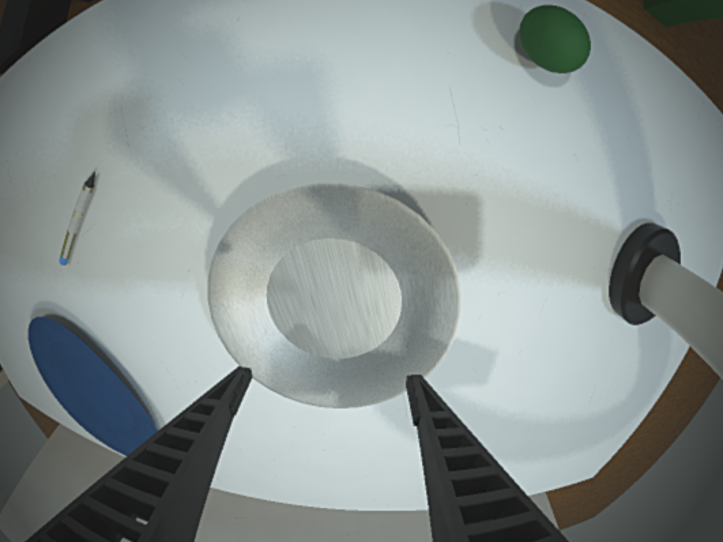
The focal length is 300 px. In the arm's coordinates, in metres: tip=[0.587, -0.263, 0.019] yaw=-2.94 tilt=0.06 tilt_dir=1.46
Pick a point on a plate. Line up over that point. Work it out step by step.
Plate: pixel (334, 294)
Spot straight below the gripper: (340, 295)
Gap right in the picture ≈ -0.004 m
Gap up in the picture ≈ 0.001 m
Picture right, in the arm's axes = (cos(yaw), sin(yaw)) = (cos(-2.94), sin(-2.94)) = (-0.980, -0.200)
Picture up, in the arm's axes = (-sin(yaw), cos(yaw)) = (0.200, -0.980)
Move = gap right × picture right + gap up × picture up = -0.004 × (-0.980, -0.200) + 0.001 × (0.200, -0.980) = (0.004, 0.000) m
Target = tip + move = (0.587, -0.263) + (0.004, 0.000) = (0.591, -0.263) m
Distance to move = √(0.004² + 0.000²) = 0.004 m
Already lined up (within 0.02 m)? 0.004 < 0.02, so yes
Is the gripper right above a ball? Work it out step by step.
Ball: pixel (554, 38)
Spot straight below the gripper: (340, 295)
Gap right in the picture ≈ 0.104 m
Gap up in the picture ≈ 0.164 m
Picture right, in the arm's axes = (cos(yaw), sin(yaw)) = (cos(-2.94), sin(-2.94)) = (-0.980, -0.200)
Picture up, in the arm's axes = (-sin(yaw), cos(yaw)) = (0.200, -0.980)
Move = gap right × picture right + gap up × picture up = 0.104 × (-0.980, -0.200) + 0.164 × (0.200, -0.980) = (-0.069, -0.182) m
Target = tip + move = (0.587, -0.263) + (-0.069, -0.182) = (0.518, -0.445) m
Distance to move = √((-0.069)² + (-0.182)²) = 0.195 m
Lined up (within 0.02 m)? 0.195 ≥ 0.02, so no
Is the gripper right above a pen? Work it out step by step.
Pen: pixel (76, 218)
Spot straight below the gripper: (340, 295)
Gap right in the picture ≈ -0.218 m
Gap up in the picture ≈ 0.060 m
Picture right, in the arm's axes = (cos(yaw), sin(yaw)) = (cos(-2.94), sin(-2.94)) = (-0.980, -0.200)
Picture up, in the arm's axes = (-sin(yaw), cos(yaw)) = (0.200, -0.980)
Move = gap right × picture right + gap up × picture up = -0.218 × (-0.980, -0.200) + 0.060 × (0.200, -0.980) = (0.226, -0.015) m
Target = tip + move = (0.587, -0.263) + (0.226, -0.015) = (0.813, -0.278) m
Distance to move = √(0.226² + (-0.015)²) = 0.226 m
Lined up (within 0.02 m)? 0.226 ≥ 0.02, so no
